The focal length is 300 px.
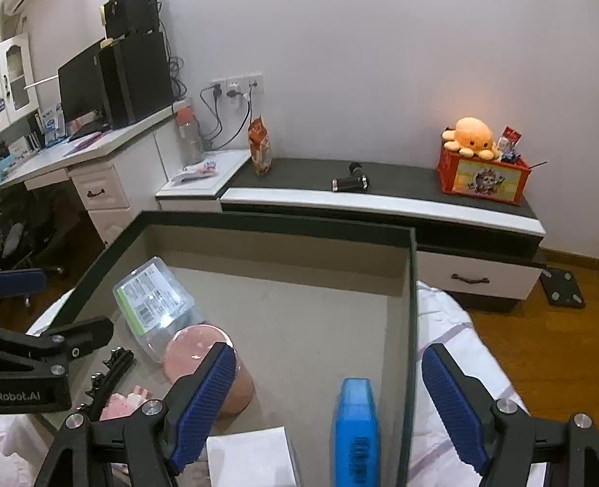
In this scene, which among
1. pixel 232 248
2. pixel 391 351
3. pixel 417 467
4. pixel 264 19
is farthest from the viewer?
pixel 264 19

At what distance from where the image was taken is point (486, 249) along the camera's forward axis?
0.888 m

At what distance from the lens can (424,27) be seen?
0.794m

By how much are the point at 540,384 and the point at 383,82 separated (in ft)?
4.158

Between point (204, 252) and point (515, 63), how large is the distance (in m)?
1.227

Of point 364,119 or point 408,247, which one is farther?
point 364,119

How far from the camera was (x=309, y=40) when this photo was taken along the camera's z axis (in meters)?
0.942

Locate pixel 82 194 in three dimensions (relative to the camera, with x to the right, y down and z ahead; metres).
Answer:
(-0.883, -0.219, 0.960)

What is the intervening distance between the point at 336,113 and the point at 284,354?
1093 mm

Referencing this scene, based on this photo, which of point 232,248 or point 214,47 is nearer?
point 232,248

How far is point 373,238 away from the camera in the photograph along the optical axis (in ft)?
0.786

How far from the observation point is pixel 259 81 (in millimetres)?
1090

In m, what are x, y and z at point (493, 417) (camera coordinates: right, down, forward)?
(0.054, 0.048, 0.059)

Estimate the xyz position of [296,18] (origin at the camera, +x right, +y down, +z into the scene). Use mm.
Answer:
(-34, -862, 893)

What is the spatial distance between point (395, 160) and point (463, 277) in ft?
1.800

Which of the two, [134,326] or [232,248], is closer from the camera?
[134,326]

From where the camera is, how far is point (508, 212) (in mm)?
858

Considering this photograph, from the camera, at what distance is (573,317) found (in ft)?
2.879

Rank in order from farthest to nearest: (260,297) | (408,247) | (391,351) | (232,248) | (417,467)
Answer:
(232,248) > (260,297) > (408,247) > (391,351) > (417,467)

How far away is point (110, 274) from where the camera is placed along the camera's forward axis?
0.823ft

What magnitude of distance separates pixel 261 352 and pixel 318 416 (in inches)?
2.61

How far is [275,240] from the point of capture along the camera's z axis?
0.877 ft

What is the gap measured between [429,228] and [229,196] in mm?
705
